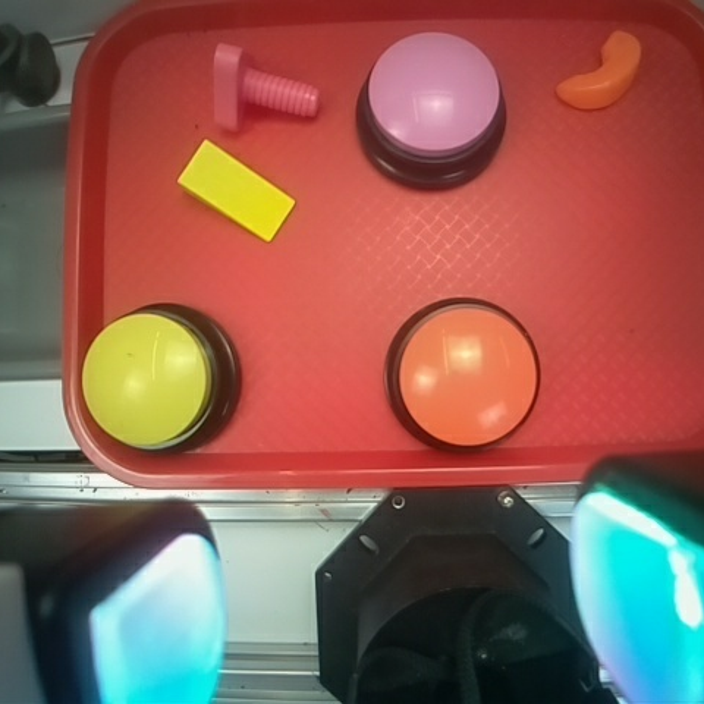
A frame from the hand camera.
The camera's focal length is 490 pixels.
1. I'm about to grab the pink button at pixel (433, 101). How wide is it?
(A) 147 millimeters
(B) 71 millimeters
B
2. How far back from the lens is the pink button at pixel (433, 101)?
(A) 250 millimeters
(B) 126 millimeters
A
